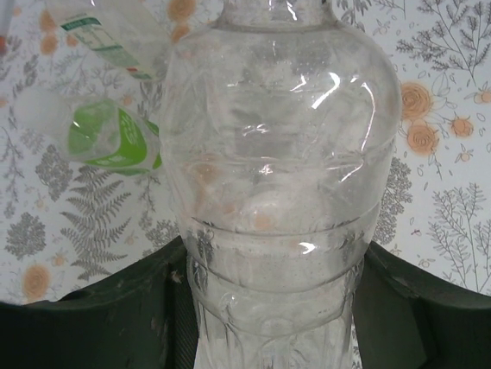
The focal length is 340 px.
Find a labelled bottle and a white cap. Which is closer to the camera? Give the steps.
Labelled bottle: pixel (95, 132), depth ≈ 28.9 cm
White cap: pixel (40, 109), depth ≈ 25.3 cm
Compare the depths: 25.3 < 28.9
Answer: white cap
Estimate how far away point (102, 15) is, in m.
0.306
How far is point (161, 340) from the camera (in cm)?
9.2
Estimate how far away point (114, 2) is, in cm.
31.0
